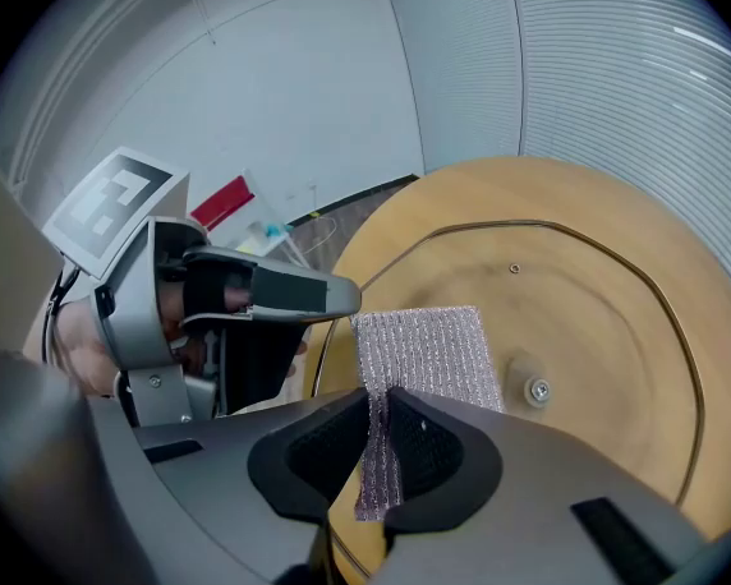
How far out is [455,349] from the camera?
0.11 m

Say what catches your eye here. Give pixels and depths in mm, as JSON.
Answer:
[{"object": "cloth", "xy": [426, 350], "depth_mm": 110}]

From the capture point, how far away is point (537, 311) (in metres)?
0.15

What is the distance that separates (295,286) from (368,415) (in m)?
0.09

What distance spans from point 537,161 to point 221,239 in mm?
1277

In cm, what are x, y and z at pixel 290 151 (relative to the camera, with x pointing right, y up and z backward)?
(-70.2, 129.2, -150.1)

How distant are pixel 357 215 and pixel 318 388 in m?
1.84

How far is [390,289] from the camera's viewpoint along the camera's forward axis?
0.759 feet

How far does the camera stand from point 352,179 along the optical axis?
180.8 centimetres

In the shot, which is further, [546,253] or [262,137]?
[262,137]

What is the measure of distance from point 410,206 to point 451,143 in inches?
51.08

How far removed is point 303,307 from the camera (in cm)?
10.2

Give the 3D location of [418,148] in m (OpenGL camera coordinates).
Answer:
(0.493, 1.402, -1.581)

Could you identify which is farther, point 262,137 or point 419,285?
point 262,137

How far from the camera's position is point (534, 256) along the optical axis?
193mm

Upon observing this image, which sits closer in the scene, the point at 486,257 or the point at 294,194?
the point at 486,257

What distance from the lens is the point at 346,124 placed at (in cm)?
139.9

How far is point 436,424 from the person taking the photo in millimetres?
64
